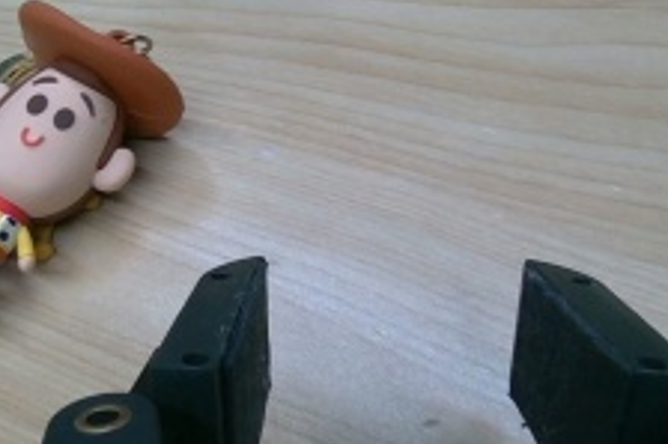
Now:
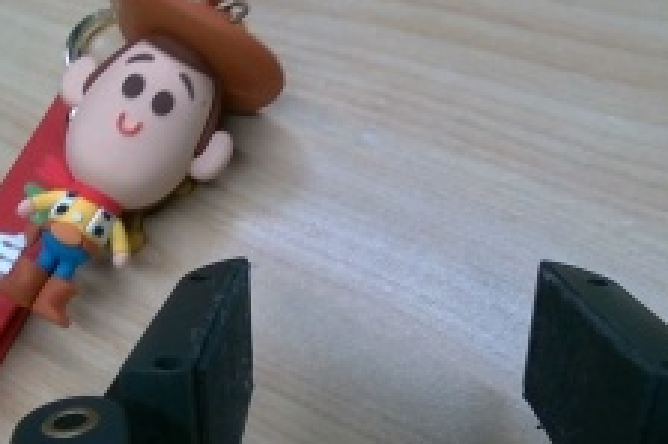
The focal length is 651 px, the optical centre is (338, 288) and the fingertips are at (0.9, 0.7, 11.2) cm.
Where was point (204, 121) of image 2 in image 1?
[106, 138]
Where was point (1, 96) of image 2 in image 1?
out of view
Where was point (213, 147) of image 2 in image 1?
[115, 161]
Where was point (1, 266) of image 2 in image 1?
out of view
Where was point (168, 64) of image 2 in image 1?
[70, 85]
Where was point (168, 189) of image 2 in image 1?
[73, 199]
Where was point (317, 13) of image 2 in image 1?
[223, 52]
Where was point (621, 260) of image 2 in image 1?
[494, 248]
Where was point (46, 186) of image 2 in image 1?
out of view
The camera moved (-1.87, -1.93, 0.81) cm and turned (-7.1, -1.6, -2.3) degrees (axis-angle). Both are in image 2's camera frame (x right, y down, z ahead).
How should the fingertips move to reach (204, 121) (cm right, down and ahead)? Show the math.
Match in image 1: (106, 138)
Lens distortion: small
With the camera's turn undone = (106, 138) rotated by (7.1, 1.6, 2.3) degrees = (126, 43)
Disparity in x = 126 - 204 = -78 px
Pixels from centre = 126 - 338 = -212 px
Depth = (focal length * move right - pixels from centre * move ahead) / disparity = (651 * (-1.87) - (-212) * 0.81) / (-78) = (-1217.37 - (-171.72)) / (-78) = -1045.65 / (-78) = 13.4 cm
Right of the camera = (x - centre x) * depth / focal length = (204 - 338) * 13.4 / 651 = -2.8 cm
Down from the camera = (y - centre y) * depth / focal length = (121 - 288) * 13.4 / 651 = -3.4 cm
Offset = (right, down, depth) - fingertips = (-2.8, -3.4, 13.4) - (0.9, 0.7, 11.2) = (-3.7, -4.1, 2.2) cm
Is that point where the fingertips would close? no
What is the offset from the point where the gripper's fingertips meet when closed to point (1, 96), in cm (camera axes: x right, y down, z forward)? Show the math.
Match in image 1: out of view, so can't triangulate
Estimated depth ~ 16.2 cm
Right of the camera = (x - centre x) * depth / focal length = (1 - 338) * 16.2 / 651 = -8.4 cm
Down from the camera = (y - centre y) * depth / focal length = (96 - 288) * 16.2 / 651 = -4.8 cm
Offset = (right, down, depth) - fingertips = (-8.4, -4.8, 16.2) - (0.9, 0.7, 11.2) = (-9.3, -5.5, 5.0) cm
Is that point where the fingertips would close? no
